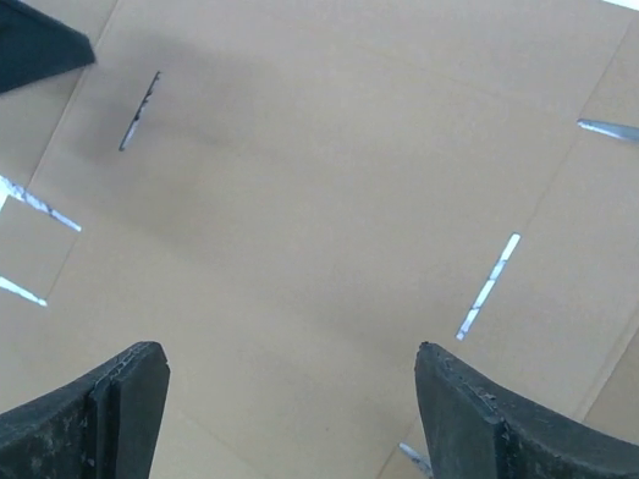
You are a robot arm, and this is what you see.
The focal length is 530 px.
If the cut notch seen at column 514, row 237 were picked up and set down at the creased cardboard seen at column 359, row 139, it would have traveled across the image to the left.
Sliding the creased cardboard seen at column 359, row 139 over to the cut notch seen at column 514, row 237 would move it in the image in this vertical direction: down.
